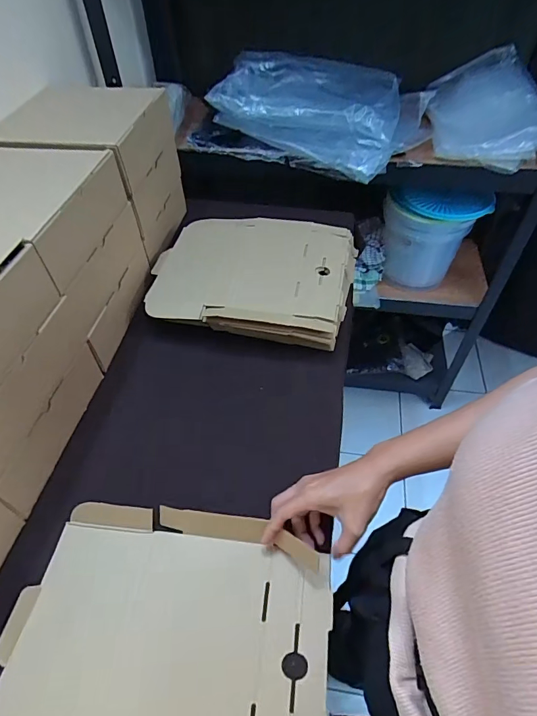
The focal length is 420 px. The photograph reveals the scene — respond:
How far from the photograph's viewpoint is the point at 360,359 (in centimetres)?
142.2

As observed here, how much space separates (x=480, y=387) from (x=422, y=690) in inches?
54.86

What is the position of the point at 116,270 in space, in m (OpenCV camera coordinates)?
(-0.220, -0.126, 0.611)

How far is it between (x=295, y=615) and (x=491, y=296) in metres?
0.96

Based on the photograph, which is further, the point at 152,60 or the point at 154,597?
the point at 152,60

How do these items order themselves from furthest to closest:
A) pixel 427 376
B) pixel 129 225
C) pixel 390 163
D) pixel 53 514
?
pixel 427 376 > pixel 390 163 > pixel 129 225 > pixel 53 514

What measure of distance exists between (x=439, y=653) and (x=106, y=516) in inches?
13.59

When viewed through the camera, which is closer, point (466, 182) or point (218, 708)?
point (218, 708)

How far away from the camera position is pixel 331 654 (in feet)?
1.25

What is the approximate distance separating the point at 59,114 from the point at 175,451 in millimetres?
686

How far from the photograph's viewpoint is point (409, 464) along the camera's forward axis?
402mm

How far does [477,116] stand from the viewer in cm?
88.8

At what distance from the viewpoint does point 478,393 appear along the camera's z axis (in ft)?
4.96

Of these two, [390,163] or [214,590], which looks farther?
[390,163]

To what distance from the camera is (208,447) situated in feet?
1.79

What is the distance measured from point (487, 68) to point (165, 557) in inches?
44.58

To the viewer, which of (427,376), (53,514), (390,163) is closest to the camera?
(53,514)

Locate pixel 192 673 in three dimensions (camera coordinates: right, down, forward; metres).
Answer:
(-0.068, 0.284, 0.380)

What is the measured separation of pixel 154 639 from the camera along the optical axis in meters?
0.40

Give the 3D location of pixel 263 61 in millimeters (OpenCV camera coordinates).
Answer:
(-10, -621, 886)

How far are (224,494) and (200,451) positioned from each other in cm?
6.2

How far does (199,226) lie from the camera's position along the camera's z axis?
0.75 metres

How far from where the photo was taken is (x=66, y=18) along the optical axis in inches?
27.80
